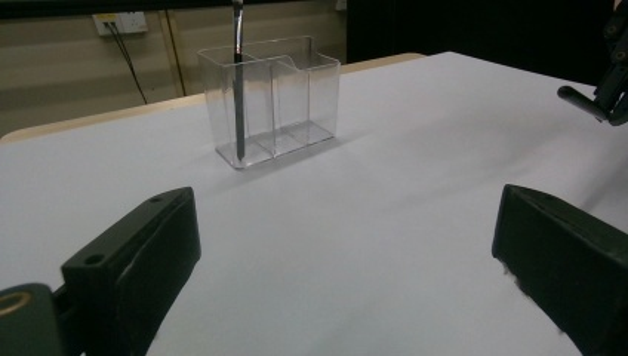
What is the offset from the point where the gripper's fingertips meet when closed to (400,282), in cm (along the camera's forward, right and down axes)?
(9.4, 4.6, 6.0)

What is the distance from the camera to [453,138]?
0.37 m

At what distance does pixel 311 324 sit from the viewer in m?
0.18

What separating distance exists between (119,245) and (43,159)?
0.35 metres

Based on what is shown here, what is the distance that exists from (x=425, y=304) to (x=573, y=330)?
0.441 ft

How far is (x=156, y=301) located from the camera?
7.0cm

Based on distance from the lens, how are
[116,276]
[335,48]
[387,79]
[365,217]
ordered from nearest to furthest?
[116,276], [365,217], [387,79], [335,48]

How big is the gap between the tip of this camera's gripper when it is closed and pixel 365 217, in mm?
152

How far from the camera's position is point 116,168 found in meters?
0.31

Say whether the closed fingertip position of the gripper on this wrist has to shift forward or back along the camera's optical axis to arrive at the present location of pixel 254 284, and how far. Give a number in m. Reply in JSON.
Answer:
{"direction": "forward", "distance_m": 0.092}

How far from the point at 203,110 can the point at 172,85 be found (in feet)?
3.76

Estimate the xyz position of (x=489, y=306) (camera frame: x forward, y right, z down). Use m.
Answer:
(0.195, 0.107, 0.078)

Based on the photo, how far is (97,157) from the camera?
327mm

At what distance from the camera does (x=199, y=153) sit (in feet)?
1.10

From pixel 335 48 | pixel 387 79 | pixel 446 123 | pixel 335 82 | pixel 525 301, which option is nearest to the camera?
pixel 525 301

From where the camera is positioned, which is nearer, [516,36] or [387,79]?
[387,79]

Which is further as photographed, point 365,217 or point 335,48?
point 335,48

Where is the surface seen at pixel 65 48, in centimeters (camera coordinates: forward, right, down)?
(112.3, -87.8, -45.7)

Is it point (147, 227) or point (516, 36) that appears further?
point (516, 36)

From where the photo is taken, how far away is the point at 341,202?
0.903 ft

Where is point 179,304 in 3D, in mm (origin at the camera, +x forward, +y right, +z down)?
(192, -81, 76)

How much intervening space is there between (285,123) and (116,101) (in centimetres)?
127.9

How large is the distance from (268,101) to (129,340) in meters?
0.25

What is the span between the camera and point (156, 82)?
1.36 meters

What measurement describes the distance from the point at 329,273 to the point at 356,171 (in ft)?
0.41

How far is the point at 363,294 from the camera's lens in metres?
0.20

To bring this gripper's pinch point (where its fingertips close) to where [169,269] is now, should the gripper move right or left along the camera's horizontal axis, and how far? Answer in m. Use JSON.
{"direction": "left", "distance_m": 0.044}
